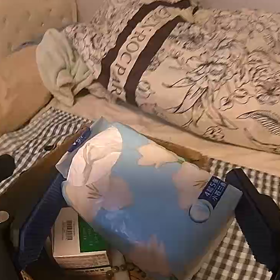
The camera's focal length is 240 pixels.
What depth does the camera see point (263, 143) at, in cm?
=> 50.3
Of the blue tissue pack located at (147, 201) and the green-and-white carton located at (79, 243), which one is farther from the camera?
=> green-and-white carton
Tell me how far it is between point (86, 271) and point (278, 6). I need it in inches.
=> 49.4
